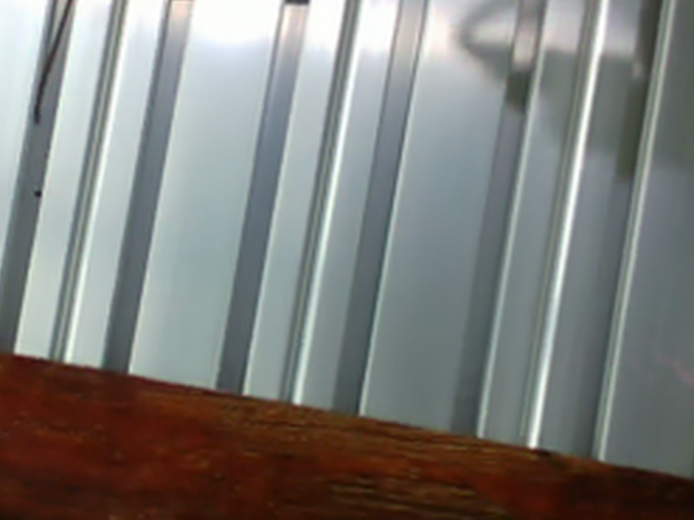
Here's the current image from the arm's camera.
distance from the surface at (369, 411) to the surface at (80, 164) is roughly 13.0 centimetres
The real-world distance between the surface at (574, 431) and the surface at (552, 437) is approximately 0.8 centimetres.
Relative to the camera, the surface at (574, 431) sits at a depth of 43.8 centimetres.
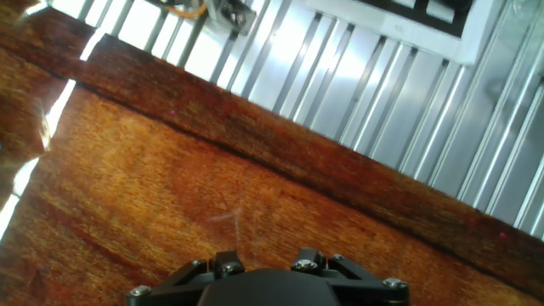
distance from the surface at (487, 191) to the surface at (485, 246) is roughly 6.6 centimetres
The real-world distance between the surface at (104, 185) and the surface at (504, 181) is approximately 47.0 centimetres.
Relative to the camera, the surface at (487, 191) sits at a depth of 46.4 centimetres.
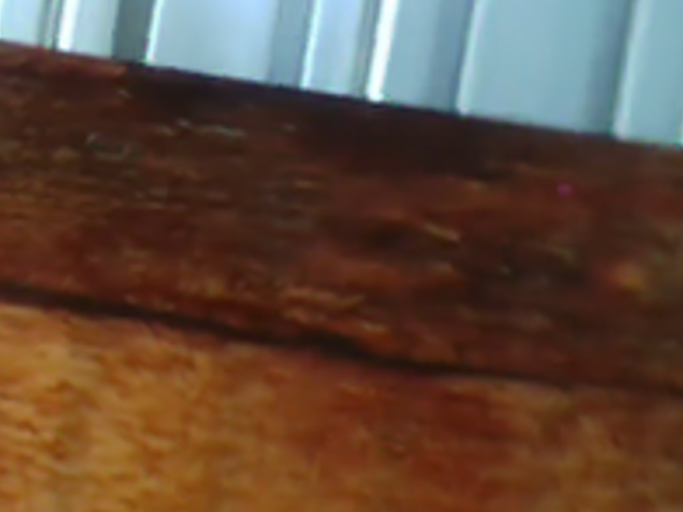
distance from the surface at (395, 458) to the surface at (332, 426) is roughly 1.8 centimetres
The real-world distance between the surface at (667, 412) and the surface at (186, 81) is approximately 14.8 centimetres.
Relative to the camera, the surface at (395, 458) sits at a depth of 40.7 centimetres.
